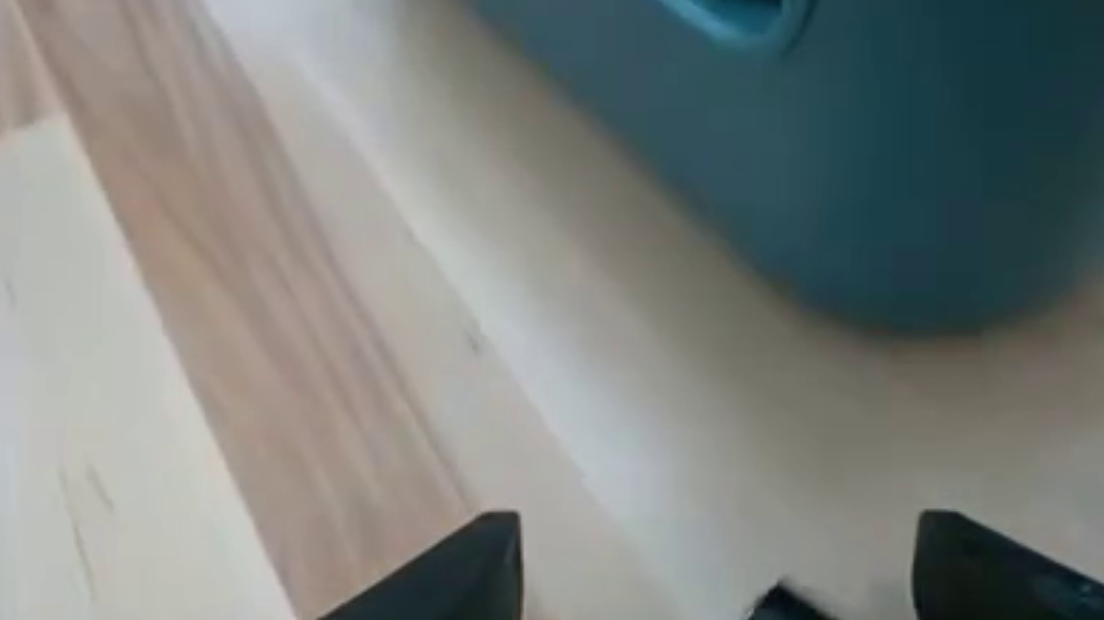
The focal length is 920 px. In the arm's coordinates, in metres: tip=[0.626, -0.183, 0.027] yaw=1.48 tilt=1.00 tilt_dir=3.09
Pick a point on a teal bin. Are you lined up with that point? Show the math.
Teal bin: pixel (1037, 46)
Spot straight below the gripper: (714, 610)
Error right in the picture: about 0.031 m
Error up in the picture: about 0.028 m
Picture right, in the arm's axes = (cos(yaw), sin(yaw)) = (cos(1.48), sin(1.48)) = (0.091, 0.996)
Picture up, in the arm's axes = (-sin(yaw), cos(yaw)) = (-0.996, 0.091)
Move = error right * picture right + error up * picture up = 0.031 * (0.091, 0.996) + 0.028 * (-0.996, 0.091) = (-0.025, 0.033) m
Goal = tip + move = (0.626, -0.183) + (-0.025, 0.033) = (0.601, -0.150) m
Length of the move = sqrt((-0.025)^2 + 0.033^2) = 0.041 m
Lined up (within 0.02 m)? 0.041 >= 0.02, so no
